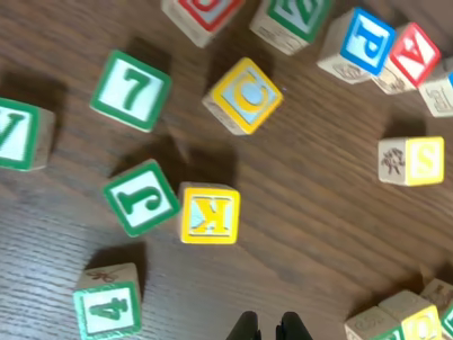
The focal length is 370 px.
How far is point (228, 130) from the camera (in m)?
0.22
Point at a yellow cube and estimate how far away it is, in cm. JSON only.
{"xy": [245, 97], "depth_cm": 19.4}
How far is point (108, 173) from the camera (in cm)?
20.8
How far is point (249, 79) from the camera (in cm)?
19.3
